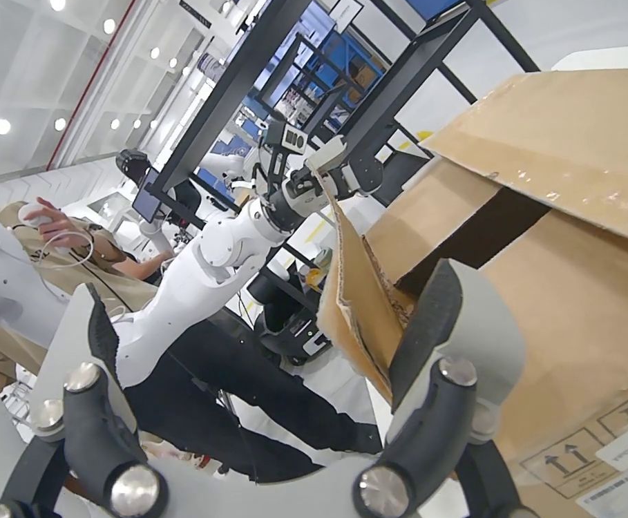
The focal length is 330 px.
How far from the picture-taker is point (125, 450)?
6.1 centimetres

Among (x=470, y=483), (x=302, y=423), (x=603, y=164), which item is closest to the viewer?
(x=470, y=483)

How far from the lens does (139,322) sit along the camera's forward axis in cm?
54.7

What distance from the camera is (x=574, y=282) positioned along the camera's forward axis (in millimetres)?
180

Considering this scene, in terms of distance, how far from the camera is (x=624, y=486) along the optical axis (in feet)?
0.539

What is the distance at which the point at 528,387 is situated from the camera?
165 mm

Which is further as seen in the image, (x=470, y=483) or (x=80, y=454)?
(x=470, y=483)

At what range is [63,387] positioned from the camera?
0.071 m

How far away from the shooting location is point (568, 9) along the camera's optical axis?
1906 mm

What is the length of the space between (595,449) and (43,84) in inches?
231.02

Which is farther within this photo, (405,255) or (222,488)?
(405,255)

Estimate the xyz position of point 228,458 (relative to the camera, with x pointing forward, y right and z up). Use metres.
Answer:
(0.840, -0.219, -0.508)

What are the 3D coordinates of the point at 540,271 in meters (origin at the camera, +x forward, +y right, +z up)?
(0.200, 0.127, -0.008)

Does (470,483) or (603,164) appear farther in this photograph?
(603,164)

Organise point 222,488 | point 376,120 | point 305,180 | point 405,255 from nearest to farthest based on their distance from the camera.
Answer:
1. point 222,488
2. point 405,255
3. point 305,180
4. point 376,120

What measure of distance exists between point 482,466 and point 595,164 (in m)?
0.197

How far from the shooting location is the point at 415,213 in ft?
1.175

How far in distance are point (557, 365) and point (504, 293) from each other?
57 millimetres

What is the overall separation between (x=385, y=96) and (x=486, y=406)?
0.901 m

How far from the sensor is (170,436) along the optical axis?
775 mm

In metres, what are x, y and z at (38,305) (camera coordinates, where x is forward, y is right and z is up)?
(0.454, -0.412, -0.073)

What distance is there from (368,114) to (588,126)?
0.728 metres

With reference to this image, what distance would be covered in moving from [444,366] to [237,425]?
92.1 cm
